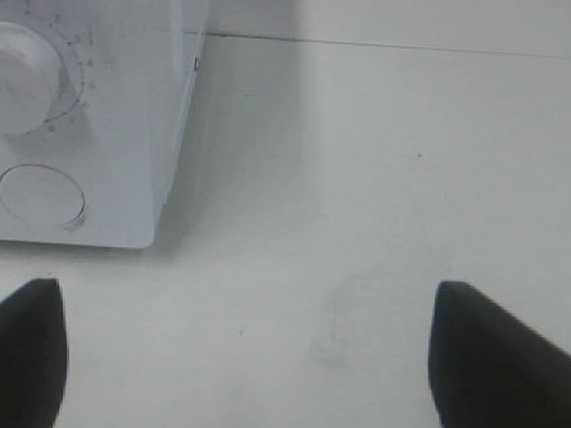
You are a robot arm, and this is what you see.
Of the spot at (279, 30) and the spot at (508, 165), which one is farther from the camera? Answer in a sentence.
=> The spot at (279, 30) is farther.
please estimate depth for the spot at (409, 72)
Tell me briefly.
=> About 47.3 centimeters from the camera.
Compute the depth of the spot at (254, 331) in camera coordinates. Tell me briefly.
=> Around 28.4 centimeters.
Do you think the spot at (140, 272) or the spot at (286, 148) is closer to the camera? Tell me briefly.
=> Closer: the spot at (140, 272)
how far apart the spot at (254, 331) and the spot at (127, 268)
Answer in a sentence.
=> My estimate is 6.9 centimeters.
